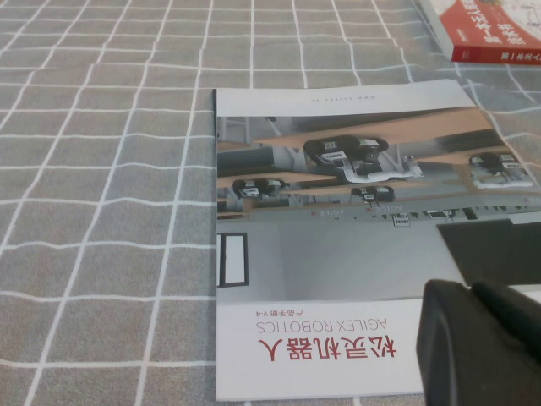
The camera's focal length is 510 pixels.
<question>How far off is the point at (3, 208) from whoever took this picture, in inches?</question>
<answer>13.5 in</answer>
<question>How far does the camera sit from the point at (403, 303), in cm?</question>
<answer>26.6 cm</answer>
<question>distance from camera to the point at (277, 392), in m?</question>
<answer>0.232 m</answer>
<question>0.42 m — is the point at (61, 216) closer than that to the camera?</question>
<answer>yep</answer>
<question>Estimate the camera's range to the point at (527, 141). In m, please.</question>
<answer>0.375 m</answer>
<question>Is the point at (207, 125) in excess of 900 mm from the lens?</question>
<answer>nope</answer>
